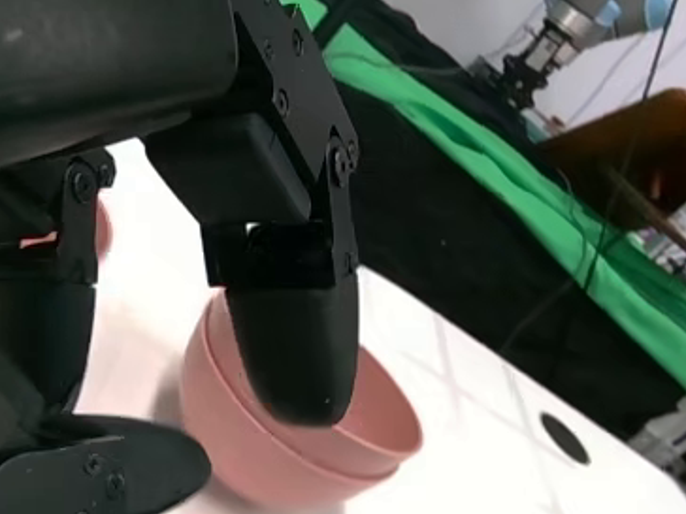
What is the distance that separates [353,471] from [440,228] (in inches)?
26.43

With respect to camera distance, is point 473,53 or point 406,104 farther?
point 473,53

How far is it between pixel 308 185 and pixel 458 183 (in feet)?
2.697

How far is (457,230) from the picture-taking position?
964 millimetres

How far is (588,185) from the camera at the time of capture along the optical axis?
1.251 meters

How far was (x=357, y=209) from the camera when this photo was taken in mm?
937

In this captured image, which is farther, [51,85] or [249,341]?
[249,341]

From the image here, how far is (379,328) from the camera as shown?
61.3cm

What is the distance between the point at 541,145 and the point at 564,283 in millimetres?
404

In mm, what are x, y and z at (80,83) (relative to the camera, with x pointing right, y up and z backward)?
(-25, 17, -69)

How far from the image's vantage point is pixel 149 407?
1.140 feet

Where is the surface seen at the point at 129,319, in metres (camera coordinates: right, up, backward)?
(-0.115, -0.033, -0.390)

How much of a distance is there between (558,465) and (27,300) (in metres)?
0.584

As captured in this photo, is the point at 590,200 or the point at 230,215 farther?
the point at 590,200

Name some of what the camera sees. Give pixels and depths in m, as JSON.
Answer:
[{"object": "green cloth", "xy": [524, 191], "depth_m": 0.996}]

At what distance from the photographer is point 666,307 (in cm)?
109.8

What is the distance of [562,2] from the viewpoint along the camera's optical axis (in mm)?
1302

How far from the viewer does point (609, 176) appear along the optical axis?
3.950ft
